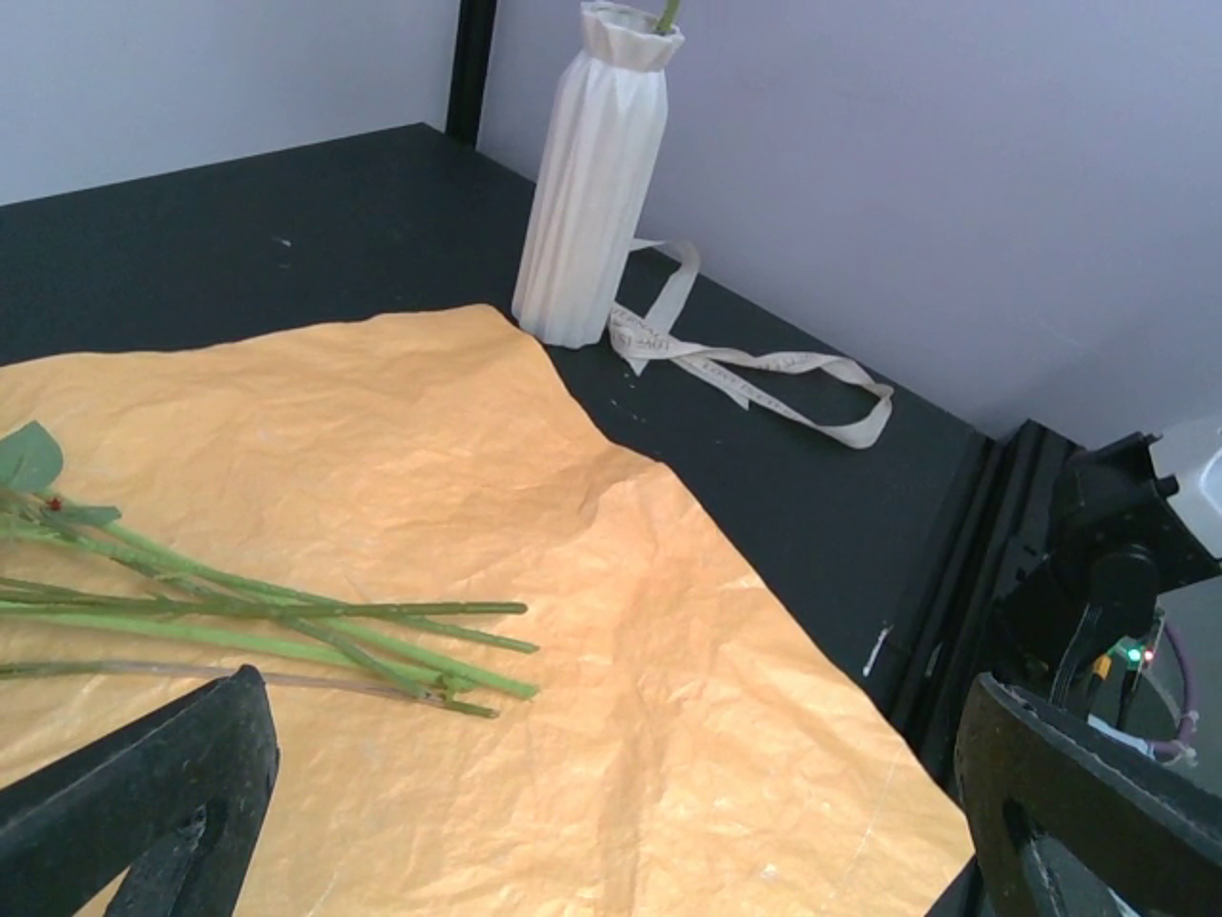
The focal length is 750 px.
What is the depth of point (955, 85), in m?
0.639
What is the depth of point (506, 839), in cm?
33.1
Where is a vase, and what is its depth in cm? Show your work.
Position in the image: (608, 113)
Opposite edges: (542, 164), (648, 188)
Apparent span = sqrt((648 - 542)^2 + (188 - 164)^2) = 109 px
Actual span ≈ 7.7 cm
Distance = focal length * actual span / apparent span = 750 * 7.7 / 109 = 53.0 cm
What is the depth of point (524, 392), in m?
0.552
